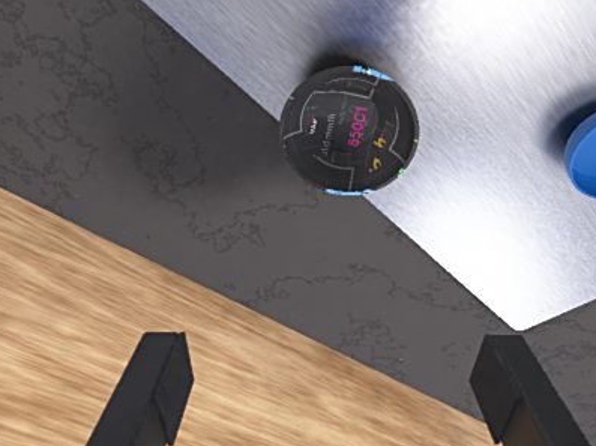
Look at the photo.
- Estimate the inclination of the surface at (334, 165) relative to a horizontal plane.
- 51°.
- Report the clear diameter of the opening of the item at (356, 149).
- 9.1 centimetres.
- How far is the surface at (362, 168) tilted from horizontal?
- 52°.
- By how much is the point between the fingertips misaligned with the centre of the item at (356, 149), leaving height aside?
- 0.5 centimetres.
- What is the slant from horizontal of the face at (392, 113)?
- 49°.
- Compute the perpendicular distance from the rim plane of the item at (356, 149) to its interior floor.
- 3.2 centimetres.
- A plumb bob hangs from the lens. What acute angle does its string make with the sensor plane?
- 50°.
